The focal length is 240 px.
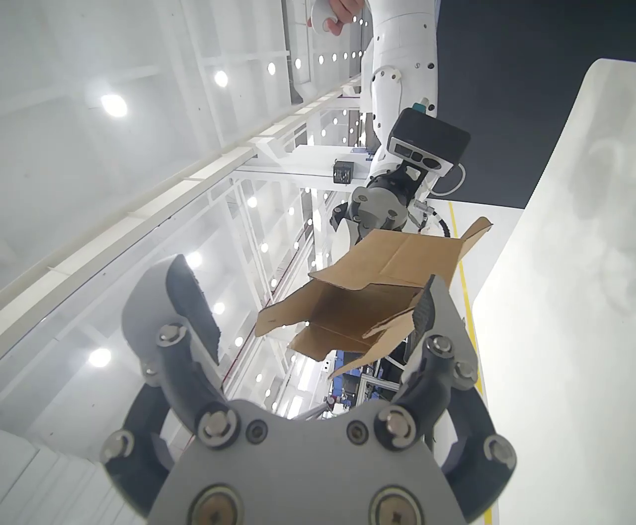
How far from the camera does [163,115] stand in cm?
659.7

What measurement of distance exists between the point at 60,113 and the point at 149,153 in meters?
2.072

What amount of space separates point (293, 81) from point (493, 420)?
42.264ft

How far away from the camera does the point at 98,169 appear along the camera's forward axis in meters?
5.534

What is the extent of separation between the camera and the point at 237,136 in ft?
27.964

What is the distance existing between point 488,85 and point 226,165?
24.935ft

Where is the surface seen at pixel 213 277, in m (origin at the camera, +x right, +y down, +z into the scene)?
(-3.577, 0.432, 8.710)

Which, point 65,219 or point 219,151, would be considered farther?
point 219,151

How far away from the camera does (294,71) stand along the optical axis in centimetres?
993.3

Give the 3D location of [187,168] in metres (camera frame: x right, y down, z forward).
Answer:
(-3.759, -2.980, 7.124)

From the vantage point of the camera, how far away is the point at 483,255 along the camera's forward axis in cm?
223.5

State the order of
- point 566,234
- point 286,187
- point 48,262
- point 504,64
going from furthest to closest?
point 286,187
point 48,262
point 504,64
point 566,234

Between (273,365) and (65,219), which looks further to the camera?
(273,365)

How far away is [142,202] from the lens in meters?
6.169

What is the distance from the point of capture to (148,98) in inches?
242.61

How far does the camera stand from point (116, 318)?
6707 millimetres

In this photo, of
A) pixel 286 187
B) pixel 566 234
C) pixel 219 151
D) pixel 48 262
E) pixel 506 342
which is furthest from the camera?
pixel 286 187

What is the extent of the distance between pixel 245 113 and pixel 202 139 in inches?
79.79

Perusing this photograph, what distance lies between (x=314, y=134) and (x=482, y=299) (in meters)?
11.503

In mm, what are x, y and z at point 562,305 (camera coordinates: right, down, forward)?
(384, 60, 336)

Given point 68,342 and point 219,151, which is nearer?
point 68,342

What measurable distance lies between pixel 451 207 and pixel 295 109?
9679 millimetres

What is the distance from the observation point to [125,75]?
18.229 feet
